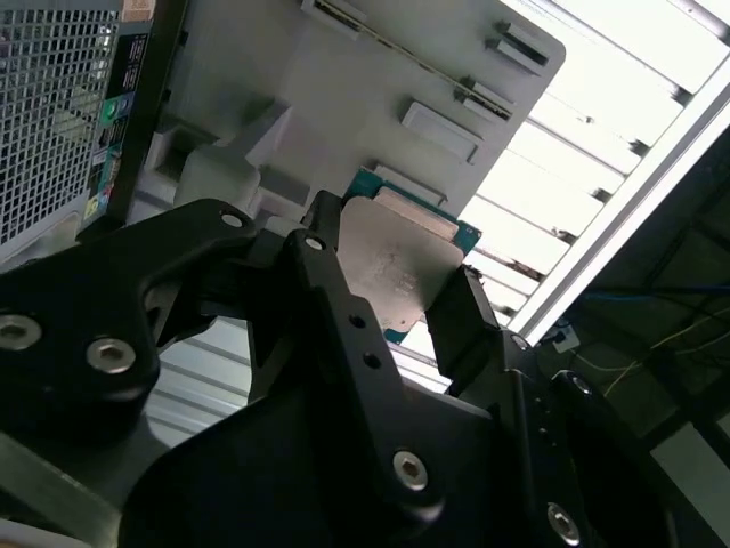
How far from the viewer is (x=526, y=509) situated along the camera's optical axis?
66mm

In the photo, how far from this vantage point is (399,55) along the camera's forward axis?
286 mm

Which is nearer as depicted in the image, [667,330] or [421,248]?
[421,248]

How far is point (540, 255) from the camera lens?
0.36m

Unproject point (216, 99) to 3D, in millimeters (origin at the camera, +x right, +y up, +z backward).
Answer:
(-98, 115, -300)

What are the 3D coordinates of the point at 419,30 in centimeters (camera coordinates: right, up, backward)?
(3.5, 15.0, -27.9)

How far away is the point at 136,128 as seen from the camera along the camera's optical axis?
0.981 ft

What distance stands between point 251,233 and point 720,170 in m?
1.40

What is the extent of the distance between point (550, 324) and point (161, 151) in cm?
33.6

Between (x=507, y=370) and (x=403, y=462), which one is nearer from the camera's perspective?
(x=403, y=462)

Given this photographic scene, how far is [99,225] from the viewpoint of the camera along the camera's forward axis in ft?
1.04

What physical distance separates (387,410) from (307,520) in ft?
0.06

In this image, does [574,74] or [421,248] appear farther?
[574,74]

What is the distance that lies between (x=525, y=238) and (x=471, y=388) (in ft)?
0.88

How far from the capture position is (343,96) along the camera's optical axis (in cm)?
29.8

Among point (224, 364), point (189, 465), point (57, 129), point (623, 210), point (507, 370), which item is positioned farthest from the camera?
point (224, 364)

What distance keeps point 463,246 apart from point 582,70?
0.745 feet

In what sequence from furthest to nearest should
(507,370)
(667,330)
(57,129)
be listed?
(667,330)
(57,129)
(507,370)

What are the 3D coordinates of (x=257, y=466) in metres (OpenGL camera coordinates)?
(-0.015, -0.027, -0.062)

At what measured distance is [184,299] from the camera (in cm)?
9.7

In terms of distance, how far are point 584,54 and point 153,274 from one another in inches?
12.30

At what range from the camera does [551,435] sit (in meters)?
0.08

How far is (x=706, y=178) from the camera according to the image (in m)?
1.13
